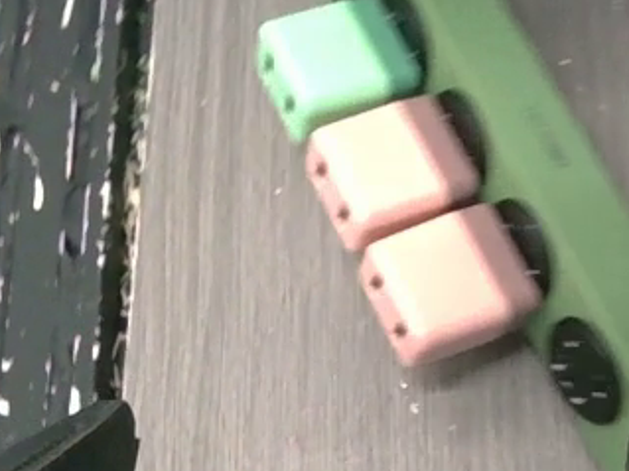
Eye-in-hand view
In terms of width, is the green cube adapter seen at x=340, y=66 smaller than 0.11m?
yes
In the wrist camera image, does the green cube adapter need to be moved right or left to be at the pink plug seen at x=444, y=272?
right
Is the pink plug narrow enough for the jaws at an opening of 0.026m?
no
If the pink plug is your reference, is the green cube adapter up or down in this image?
up
